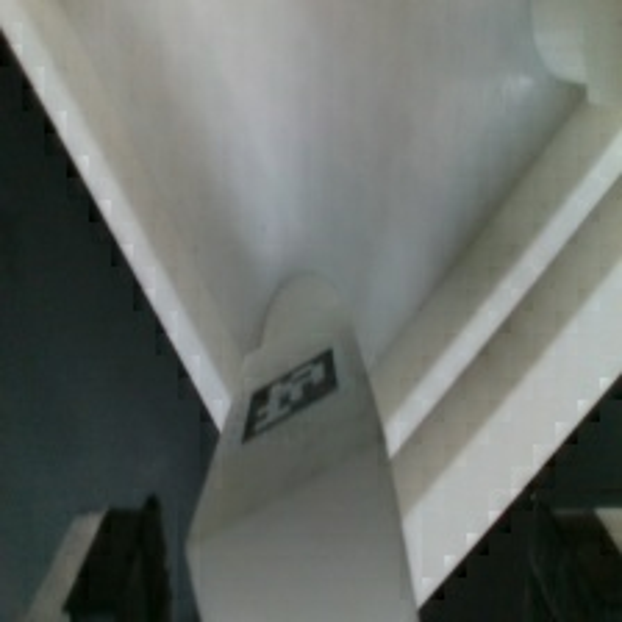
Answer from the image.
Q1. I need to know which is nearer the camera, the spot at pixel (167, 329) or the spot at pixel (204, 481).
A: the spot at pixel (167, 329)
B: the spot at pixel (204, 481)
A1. A

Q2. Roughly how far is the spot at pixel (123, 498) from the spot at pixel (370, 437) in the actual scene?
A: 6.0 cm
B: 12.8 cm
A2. B

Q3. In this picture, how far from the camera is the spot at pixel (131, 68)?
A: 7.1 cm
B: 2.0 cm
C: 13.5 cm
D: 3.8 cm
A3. C

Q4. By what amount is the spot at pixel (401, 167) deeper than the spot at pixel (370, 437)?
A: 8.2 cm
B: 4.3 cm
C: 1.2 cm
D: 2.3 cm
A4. A

